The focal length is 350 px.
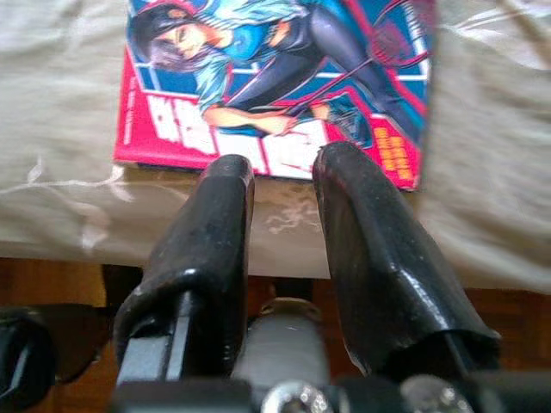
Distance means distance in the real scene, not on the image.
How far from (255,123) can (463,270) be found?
6.19 inches

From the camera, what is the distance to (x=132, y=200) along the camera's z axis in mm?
223

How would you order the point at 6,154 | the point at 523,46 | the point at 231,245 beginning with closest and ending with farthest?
the point at 231,245
the point at 523,46
the point at 6,154

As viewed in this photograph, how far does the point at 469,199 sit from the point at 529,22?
0.339ft

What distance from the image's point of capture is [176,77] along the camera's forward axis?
0.211 metres

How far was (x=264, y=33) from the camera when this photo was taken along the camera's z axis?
205 mm

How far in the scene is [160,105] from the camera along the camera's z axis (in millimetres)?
213

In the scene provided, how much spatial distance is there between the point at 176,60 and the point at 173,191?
8.1 cm

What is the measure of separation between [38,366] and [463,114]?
17.43 inches

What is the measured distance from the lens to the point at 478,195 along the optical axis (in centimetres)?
19.8

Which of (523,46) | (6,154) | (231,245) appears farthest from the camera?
(6,154)

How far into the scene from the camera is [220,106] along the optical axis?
20.8 centimetres

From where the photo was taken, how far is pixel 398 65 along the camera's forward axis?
19.8cm

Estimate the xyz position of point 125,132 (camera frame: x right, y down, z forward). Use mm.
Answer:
(-94, -45, 214)

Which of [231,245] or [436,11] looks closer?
[231,245]

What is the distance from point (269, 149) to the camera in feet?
0.674

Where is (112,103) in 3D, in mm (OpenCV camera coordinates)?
(-104, -64, 217)

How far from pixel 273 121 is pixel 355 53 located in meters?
0.062

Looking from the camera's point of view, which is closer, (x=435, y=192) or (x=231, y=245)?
(x=231, y=245)

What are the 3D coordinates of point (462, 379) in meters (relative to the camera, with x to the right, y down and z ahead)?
(0.031, 0.029, 0.055)

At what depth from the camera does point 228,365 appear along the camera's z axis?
0.077 m

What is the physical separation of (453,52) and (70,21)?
9.42 inches
